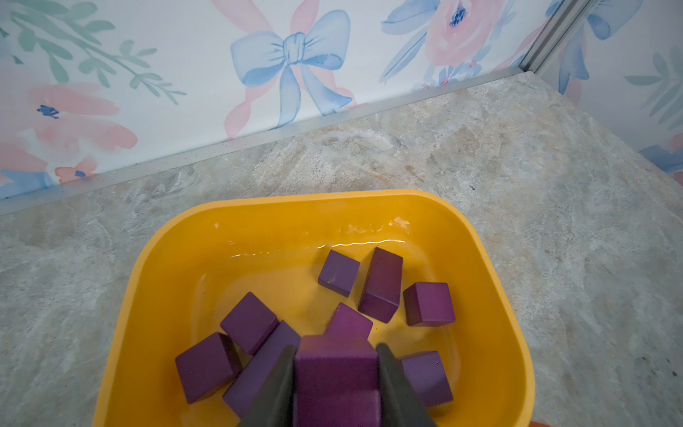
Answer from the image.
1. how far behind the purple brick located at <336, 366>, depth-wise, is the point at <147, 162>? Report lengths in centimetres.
about 20.4 cm
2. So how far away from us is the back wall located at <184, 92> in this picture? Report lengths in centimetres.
about 25.4 cm
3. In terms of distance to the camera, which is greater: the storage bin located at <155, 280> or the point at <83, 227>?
the point at <83, 227>
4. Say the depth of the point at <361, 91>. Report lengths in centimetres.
about 36.4 cm
